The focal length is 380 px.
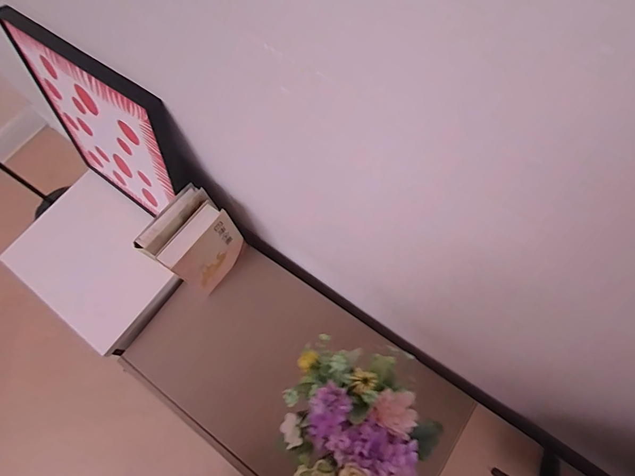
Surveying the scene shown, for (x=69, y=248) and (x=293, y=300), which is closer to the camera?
(x=69, y=248)

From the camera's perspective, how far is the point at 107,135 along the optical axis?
2.429 feet

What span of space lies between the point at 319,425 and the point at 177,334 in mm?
637

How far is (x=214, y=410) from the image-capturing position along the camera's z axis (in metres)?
1.088

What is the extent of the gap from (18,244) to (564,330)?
45.40 inches

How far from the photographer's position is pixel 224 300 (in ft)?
3.533

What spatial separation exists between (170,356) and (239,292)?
24.5 cm

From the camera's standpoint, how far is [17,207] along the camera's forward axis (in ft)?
5.494

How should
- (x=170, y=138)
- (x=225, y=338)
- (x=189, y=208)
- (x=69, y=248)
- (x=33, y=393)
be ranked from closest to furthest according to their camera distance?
(x=170, y=138)
(x=189, y=208)
(x=69, y=248)
(x=225, y=338)
(x=33, y=393)

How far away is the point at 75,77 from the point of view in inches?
25.35

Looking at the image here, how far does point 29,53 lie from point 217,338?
2.533 ft

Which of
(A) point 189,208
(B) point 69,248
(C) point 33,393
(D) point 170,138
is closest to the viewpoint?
(D) point 170,138

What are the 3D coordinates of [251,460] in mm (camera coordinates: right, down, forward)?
(-190, 642, 1097)

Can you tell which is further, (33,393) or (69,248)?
(33,393)

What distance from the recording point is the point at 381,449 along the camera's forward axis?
48.8 centimetres

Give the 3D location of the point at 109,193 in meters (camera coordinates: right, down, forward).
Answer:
(-0.546, -0.117, 1.002)

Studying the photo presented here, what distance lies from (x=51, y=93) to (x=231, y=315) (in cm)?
67.4

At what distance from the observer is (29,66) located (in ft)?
2.343

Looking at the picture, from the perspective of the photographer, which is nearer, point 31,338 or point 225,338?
point 225,338

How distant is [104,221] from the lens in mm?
1003

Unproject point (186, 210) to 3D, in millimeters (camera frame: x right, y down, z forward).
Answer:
(-248, -52, 723)

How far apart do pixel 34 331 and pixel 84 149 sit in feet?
3.759

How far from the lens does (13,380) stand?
1518mm
